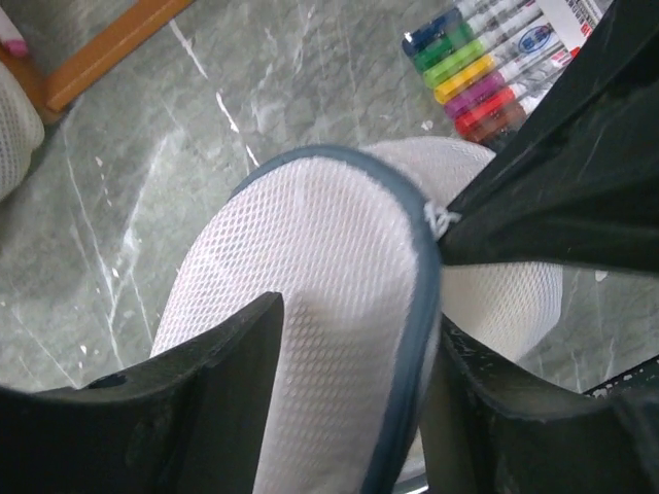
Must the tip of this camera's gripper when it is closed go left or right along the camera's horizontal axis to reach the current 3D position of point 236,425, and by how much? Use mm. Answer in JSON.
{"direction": "left", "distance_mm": 26}

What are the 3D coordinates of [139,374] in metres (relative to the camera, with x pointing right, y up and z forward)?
(-0.034, -0.023, 0.083)

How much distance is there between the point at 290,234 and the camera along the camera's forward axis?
0.150 meters

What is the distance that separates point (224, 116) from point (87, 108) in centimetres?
10.3

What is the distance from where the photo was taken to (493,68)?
0.923 feet

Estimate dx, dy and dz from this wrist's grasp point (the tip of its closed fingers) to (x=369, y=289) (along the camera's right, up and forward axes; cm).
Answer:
(0.6, 0.6, -2.1)

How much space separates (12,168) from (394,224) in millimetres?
287

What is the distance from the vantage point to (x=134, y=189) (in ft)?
1.103

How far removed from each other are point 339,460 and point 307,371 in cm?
2.7

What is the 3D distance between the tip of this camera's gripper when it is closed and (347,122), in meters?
0.191

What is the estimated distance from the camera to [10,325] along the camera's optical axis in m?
0.363

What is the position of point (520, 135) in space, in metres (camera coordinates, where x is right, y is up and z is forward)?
(0.047, 0.027, 0.105)

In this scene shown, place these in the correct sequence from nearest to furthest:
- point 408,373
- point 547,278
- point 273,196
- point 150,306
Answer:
1. point 408,373
2. point 273,196
3. point 547,278
4. point 150,306

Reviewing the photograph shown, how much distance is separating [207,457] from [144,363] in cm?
2.3

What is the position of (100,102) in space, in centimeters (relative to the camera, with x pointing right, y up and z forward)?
(-16.4, 10.4, 33.2)

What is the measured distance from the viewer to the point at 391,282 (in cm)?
12.5

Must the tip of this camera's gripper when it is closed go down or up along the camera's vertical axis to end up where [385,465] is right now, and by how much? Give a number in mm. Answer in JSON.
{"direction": "down", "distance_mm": 38}

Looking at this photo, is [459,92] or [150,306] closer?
[459,92]

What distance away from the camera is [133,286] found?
34.5 cm

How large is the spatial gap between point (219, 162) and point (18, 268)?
18.0cm

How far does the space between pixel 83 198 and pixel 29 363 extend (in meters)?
0.140

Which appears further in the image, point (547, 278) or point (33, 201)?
point (33, 201)

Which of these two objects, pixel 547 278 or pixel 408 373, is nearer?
pixel 408 373

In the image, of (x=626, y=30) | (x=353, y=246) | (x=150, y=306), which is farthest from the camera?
(x=150, y=306)

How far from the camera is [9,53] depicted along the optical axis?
30.9 cm

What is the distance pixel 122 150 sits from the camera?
0.334 metres

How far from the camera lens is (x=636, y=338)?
0.297 meters
